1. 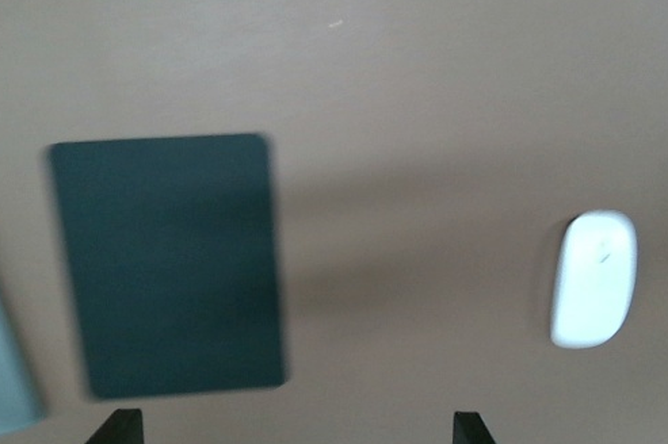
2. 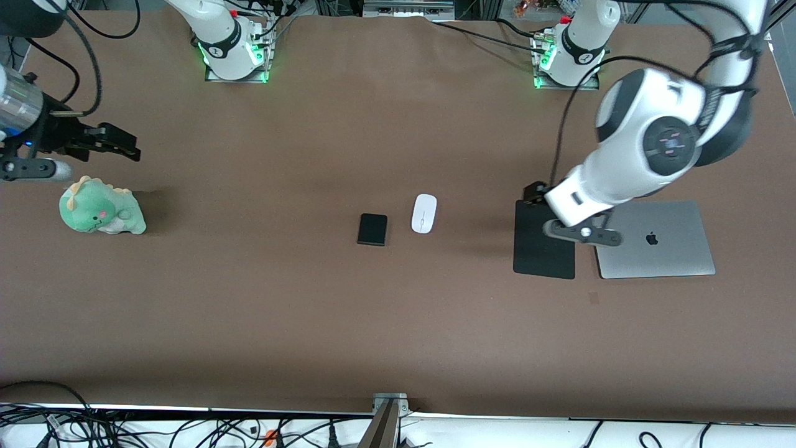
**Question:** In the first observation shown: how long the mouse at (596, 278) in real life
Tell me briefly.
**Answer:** Judging from the image, the mouse at (596, 278) is about 12 cm long.

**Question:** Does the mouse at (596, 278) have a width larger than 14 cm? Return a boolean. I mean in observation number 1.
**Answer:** false

